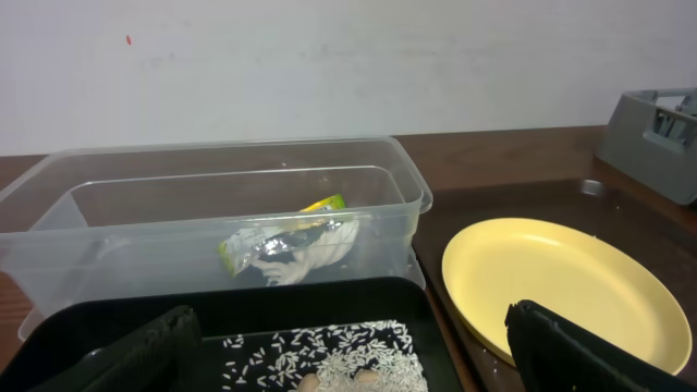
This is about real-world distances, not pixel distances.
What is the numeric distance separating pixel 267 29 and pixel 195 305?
15.99 inches

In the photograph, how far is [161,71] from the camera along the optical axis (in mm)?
509

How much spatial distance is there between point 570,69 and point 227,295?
66.2 cm

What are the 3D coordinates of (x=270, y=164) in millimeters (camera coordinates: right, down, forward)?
(-80, -32, 351)

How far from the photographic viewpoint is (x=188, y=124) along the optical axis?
554mm

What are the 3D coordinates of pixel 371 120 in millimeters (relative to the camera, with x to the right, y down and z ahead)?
(35, -130, 601)

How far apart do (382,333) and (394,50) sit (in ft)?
1.424

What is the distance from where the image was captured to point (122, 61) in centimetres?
49.5

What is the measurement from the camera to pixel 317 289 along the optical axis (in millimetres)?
263

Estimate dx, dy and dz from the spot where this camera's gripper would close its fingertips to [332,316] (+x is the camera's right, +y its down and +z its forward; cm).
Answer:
(-1.4, 6.0, 18.1)

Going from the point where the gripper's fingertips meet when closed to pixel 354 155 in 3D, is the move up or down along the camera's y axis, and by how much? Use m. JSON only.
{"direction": "up", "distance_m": 0.076}

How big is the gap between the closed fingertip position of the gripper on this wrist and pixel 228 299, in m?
0.187

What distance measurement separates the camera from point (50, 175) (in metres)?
0.294

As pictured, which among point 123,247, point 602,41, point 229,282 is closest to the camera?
point 123,247

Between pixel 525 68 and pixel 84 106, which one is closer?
pixel 84 106

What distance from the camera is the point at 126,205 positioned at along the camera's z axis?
34.5 centimetres

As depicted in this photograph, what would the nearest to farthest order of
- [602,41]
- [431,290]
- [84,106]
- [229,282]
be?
[229,282] → [431,290] → [84,106] → [602,41]

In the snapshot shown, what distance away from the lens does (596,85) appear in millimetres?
638

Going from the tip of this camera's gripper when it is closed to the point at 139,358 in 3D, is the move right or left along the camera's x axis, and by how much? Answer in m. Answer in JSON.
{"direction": "left", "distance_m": 0.043}

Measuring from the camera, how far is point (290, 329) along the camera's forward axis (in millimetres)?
275

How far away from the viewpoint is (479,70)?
58.8cm

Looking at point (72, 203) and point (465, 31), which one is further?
point (465, 31)

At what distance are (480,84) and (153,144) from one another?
549 millimetres

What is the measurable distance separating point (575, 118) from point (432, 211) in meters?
0.446

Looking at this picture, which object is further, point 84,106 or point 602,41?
point 602,41

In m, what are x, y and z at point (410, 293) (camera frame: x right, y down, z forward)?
(0.045, 0.073, 0.269)

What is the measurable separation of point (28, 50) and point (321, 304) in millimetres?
536
